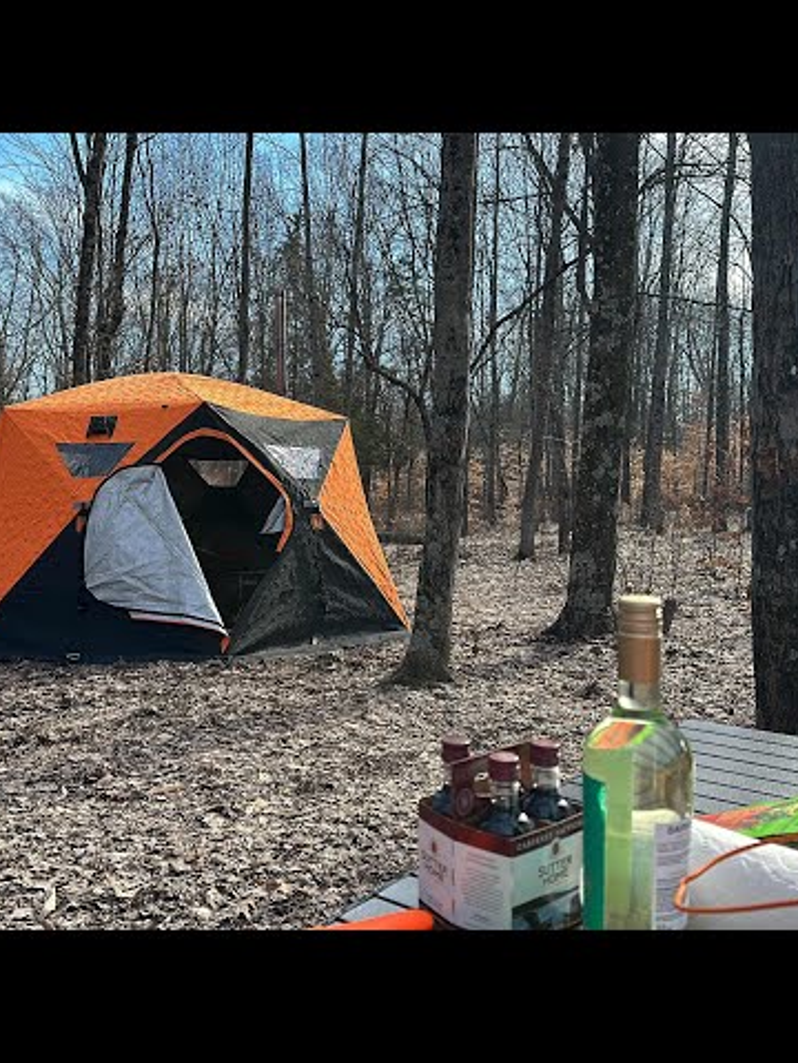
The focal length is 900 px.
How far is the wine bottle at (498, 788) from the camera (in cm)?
125.1
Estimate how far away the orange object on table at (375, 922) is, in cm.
128.5
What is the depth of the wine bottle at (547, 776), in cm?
127.4
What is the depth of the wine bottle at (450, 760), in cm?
134.2
